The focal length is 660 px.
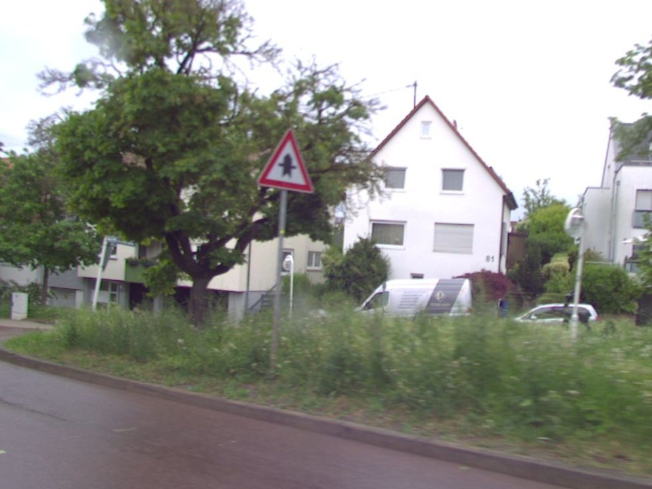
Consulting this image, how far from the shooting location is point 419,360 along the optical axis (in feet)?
22.9

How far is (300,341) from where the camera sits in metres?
8.76

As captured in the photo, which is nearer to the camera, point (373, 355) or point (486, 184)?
point (373, 355)

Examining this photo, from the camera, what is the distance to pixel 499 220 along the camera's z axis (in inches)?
1264

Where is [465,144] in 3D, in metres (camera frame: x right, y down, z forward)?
(7.05, -4.88, 32.63)

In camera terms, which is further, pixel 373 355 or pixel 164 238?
pixel 164 238

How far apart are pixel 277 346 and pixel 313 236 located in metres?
4.79

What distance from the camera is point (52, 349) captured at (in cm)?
1238

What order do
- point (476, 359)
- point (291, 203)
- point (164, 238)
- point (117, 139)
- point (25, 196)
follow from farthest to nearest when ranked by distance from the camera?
point (25, 196)
point (291, 203)
point (164, 238)
point (117, 139)
point (476, 359)

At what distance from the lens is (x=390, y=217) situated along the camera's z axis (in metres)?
33.9

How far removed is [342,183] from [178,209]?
322 centimetres

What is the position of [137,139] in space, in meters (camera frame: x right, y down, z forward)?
(-3.36, -1.83, 12.10)

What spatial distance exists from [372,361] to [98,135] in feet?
20.7

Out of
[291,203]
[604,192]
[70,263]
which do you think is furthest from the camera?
[604,192]

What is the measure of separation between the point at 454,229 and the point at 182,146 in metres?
24.0

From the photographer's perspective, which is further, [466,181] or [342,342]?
[466,181]

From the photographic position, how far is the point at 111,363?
10.4 meters

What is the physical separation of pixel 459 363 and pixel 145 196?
6.31m

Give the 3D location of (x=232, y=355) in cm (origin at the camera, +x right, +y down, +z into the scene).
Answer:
(-121, 141, 864)

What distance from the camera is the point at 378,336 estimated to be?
708cm

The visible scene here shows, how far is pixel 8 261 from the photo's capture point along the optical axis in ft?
122

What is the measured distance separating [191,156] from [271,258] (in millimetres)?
28318

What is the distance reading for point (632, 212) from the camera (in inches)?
1484
